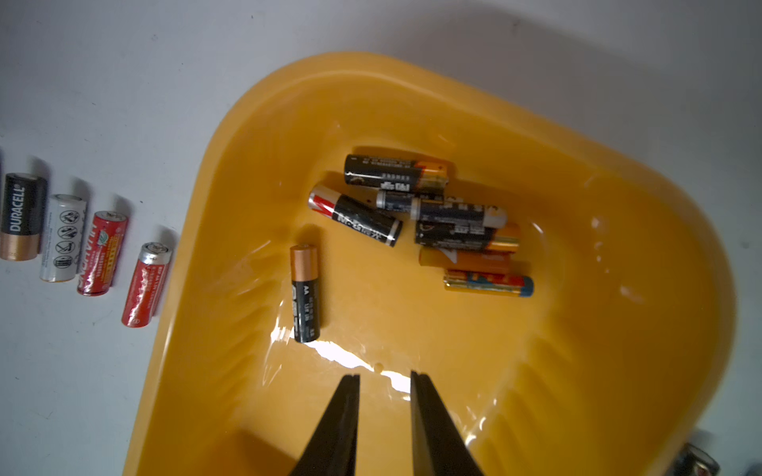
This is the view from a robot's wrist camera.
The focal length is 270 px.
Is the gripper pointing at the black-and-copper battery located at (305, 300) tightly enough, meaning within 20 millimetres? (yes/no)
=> No.
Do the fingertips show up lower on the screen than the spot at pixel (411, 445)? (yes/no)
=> No.
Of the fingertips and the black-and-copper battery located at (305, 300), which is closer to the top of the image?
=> The black-and-copper battery located at (305, 300).
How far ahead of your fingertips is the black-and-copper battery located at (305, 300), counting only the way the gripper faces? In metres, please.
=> 0.048 metres.
